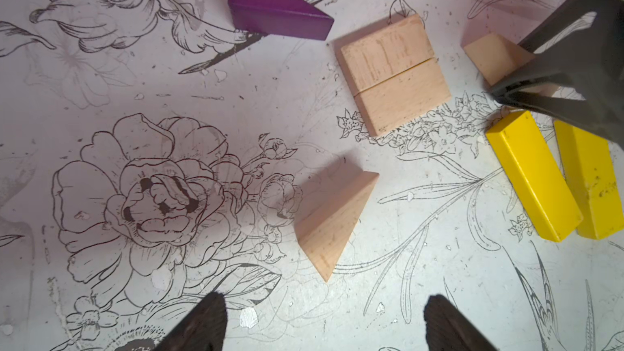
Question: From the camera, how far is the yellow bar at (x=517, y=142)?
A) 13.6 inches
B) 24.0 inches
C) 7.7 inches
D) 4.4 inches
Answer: C) 7.7 inches

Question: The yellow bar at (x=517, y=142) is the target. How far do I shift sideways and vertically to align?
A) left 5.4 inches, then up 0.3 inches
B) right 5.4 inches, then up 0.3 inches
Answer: B) right 5.4 inches, then up 0.3 inches

